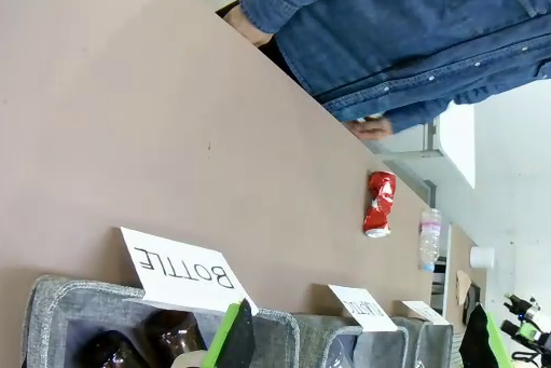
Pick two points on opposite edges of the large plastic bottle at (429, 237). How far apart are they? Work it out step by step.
Actual size ≈ 17.1 cm
Opposite edges: (427, 270), (432, 208)
Apparent size = √((432 − 427)² + (270 − 208)²) = 62 px
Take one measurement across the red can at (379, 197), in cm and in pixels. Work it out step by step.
Actual size ≈ 13.1 cm
Opposite edges: (375, 236), (383, 172)
Apparent size = √((383 − 375)² + (236 − 172)²) = 64 px
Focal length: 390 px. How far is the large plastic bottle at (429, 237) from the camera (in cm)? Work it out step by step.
Depth = focal length × actual size / apparent size = 390 × 17.1 / 62 = 107.6 cm
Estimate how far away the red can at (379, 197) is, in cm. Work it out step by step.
Depth = focal length × actual size / apparent size = 390 × 13.1 / 64 = 79.8 cm
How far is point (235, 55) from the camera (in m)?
0.485
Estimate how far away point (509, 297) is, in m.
2.167
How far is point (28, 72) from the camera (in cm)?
25.9
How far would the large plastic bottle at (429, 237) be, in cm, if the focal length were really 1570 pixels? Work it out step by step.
Depth = focal length × actual size / apparent size = 1570 × 17.1 / 62 = 433.0 cm
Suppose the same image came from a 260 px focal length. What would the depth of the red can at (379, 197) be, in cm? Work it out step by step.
Depth = focal length × actual size / apparent size = 260 × 13.1 / 64 = 53.2 cm
